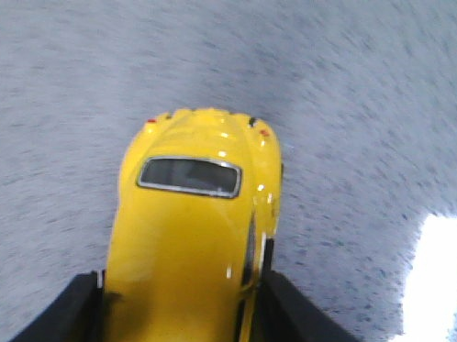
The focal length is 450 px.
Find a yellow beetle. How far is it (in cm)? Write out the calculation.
Position in the image: (200, 182)
Edges: (107, 267), (256, 285)
Apparent size = √((256 − 107)² + (285 − 267)²) = 150 px
Real size ≈ 3.8 cm
Distance from the camera = focal length × real size ÷ apparent size = 450 × 3.8 ÷ 150 = 11.4 cm
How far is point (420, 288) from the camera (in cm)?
20.5
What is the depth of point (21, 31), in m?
0.286
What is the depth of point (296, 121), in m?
0.229
